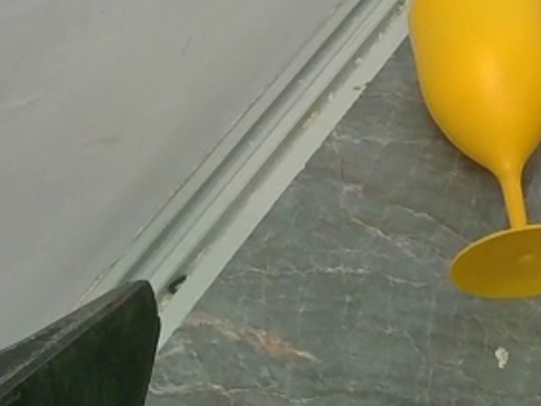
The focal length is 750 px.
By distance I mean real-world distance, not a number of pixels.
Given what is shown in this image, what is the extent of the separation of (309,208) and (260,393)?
0.107 m

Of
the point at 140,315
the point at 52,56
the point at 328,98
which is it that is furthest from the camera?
the point at 328,98

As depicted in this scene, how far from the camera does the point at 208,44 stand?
1.473ft

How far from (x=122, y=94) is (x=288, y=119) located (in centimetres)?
11.2

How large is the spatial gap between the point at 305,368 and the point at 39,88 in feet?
0.591

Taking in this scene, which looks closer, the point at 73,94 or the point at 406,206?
the point at 73,94

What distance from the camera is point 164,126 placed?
44.8 centimetres

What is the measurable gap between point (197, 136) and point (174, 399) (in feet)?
0.592

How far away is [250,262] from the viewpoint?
0.402 metres

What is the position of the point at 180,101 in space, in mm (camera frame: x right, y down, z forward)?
(-52, -59, 450)

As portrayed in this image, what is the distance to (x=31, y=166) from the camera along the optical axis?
37.2 cm

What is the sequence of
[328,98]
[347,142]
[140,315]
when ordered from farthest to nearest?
[328,98]
[347,142]
[140,315]

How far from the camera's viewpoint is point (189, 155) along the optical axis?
1.593 ft

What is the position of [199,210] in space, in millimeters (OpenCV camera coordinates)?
(-41, 5, 453)

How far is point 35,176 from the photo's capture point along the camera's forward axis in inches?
14.84

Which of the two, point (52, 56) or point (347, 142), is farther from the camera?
point (347, 142)

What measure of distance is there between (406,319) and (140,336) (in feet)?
0.830

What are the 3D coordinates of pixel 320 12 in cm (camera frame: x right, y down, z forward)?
(3.8, -14.0, 54.5)

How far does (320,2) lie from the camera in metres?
0.540

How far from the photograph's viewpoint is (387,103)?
17.77 inches

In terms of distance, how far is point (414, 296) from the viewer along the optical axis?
0.381 metres

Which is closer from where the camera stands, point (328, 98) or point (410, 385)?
point (410, 385)

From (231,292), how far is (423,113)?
0.159 metres
